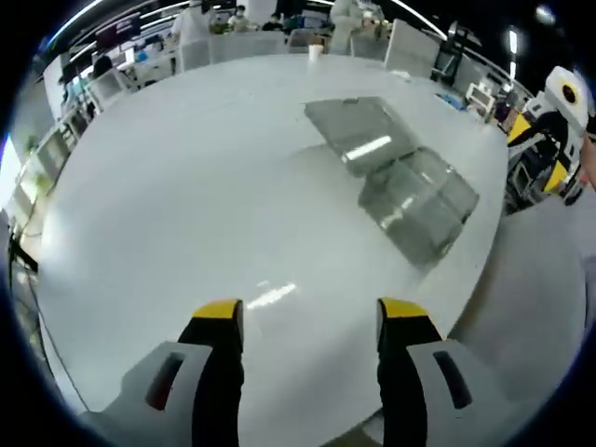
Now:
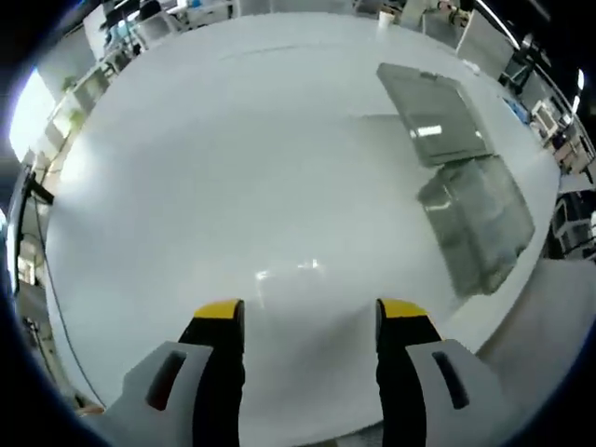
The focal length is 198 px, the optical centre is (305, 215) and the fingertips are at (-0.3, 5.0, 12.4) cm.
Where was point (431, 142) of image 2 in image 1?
[358, 157]
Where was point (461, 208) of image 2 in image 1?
[397, 200]
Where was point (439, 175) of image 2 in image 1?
[369, 181]
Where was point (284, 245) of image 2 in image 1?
[259, 274]
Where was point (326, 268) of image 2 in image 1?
[299, 286]
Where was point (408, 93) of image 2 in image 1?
[332, 123]
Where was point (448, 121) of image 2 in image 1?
[374, 135]
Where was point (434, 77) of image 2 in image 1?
[356, 101]
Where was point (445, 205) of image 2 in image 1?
[383, 202]
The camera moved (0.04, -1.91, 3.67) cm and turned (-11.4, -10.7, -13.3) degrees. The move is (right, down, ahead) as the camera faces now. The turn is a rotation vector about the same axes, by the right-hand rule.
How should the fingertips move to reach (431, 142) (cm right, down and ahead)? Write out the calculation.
In image 1: (358, 157)
Lens distortion: too large to triangulate
Estimated depth ≈ 14.0 cm
Right of the camera ≈ 11.1 cm
Down from the camera ≈ -6.5 cm
Offset = (right, down, depth) − fingertips = (11.1, -6.5, 14.0) − (-0.3, 5.0, 12.4) = (11.4, -11.5, 1.6) cm
Between the fingers? no
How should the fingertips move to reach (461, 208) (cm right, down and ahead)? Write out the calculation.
In image 1: (397, 200)
Lens distortion: too large to triangulate
Estimated depth ≈ 14.2 cm
Right of the camera ≈ 14.5 cm
Down from the camera ≈ -0.7 cm
Offset = (right, down, depth) − fingertips = (14.5, -0.7, 14.2) − (-0.3, 5.0, 12.4) = (14.8, -5.7, 1.8) cm
Between the fingers? no
